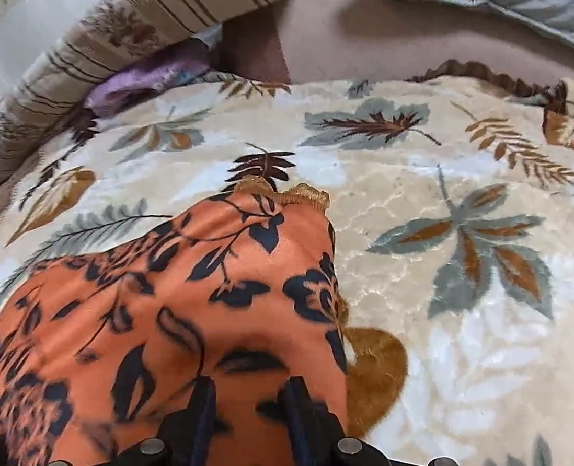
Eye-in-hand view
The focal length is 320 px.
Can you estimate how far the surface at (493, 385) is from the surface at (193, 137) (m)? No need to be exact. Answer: 0.40
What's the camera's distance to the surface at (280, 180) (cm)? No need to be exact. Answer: 29
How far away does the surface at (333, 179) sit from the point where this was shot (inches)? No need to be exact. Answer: 11
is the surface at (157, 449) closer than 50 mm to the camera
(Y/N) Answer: N
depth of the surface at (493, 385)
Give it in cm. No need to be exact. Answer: 15
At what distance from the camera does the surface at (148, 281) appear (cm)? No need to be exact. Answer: 16
